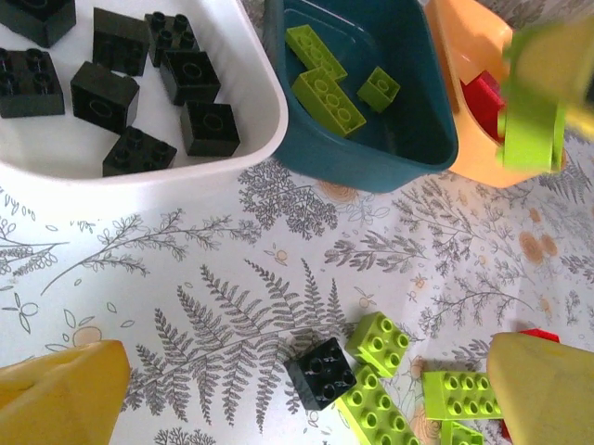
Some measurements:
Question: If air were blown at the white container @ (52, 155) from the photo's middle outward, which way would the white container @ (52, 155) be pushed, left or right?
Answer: left

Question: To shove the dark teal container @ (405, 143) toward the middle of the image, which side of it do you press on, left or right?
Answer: right

